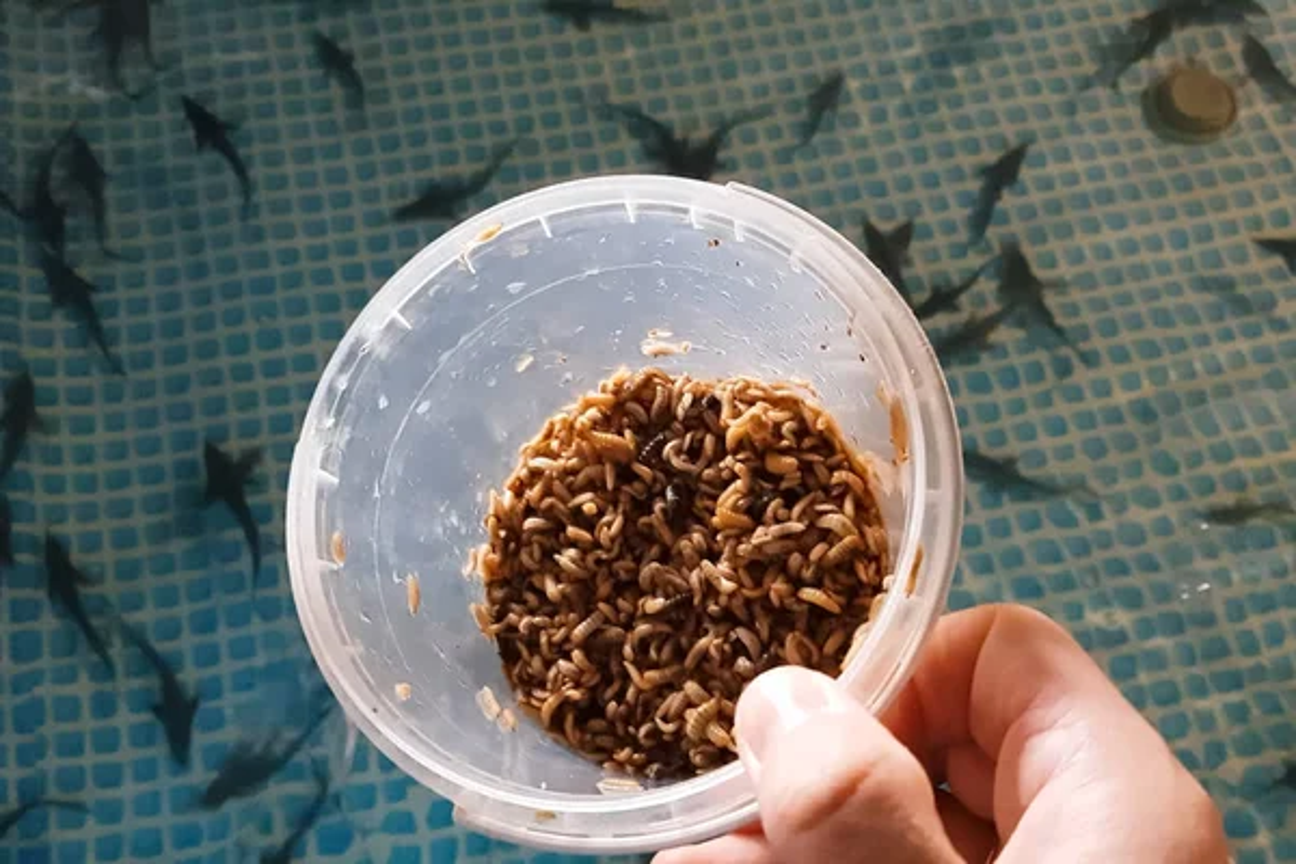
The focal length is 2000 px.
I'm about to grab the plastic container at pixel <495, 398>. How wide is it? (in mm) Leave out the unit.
96

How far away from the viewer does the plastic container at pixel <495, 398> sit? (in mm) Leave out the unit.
302

